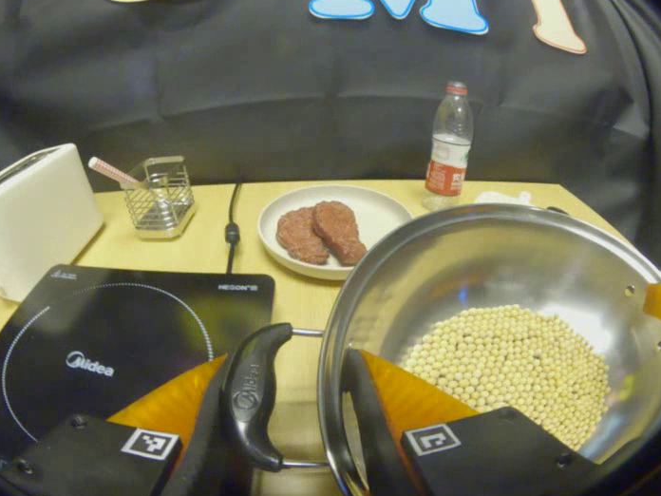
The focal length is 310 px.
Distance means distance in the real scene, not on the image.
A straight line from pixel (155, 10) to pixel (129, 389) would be 628 mm long.
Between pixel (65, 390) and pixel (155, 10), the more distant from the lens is pixel (155, 10).
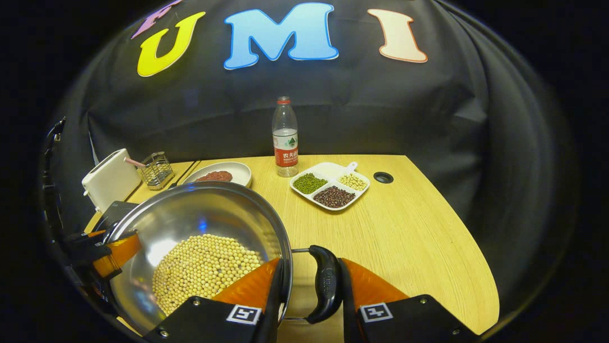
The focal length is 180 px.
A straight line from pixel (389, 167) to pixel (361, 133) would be 151 mm long.
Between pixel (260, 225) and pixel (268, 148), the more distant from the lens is pixel (268, 148).
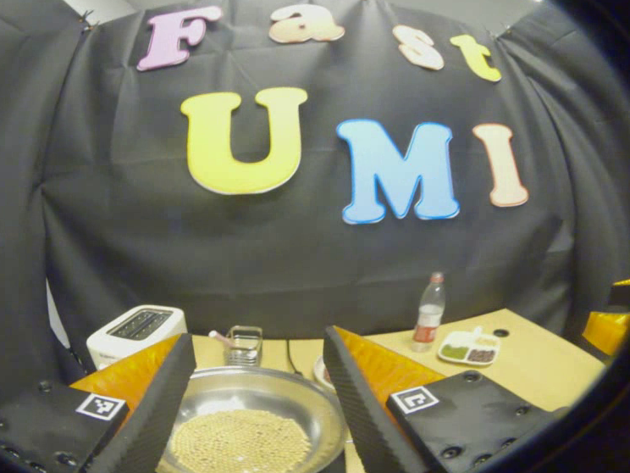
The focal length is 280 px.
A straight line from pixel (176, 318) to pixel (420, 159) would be 785 mm long.
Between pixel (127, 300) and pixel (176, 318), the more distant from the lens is pixel (127, 300).
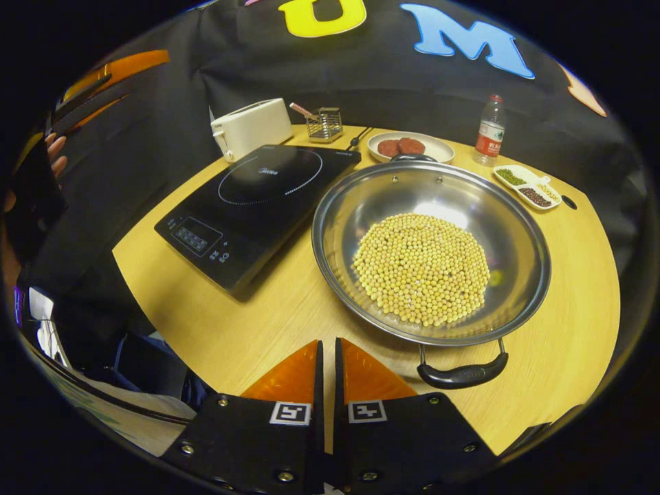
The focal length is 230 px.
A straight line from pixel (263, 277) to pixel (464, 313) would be 259 mm long.
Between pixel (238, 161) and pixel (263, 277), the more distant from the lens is pixel (238, 161).
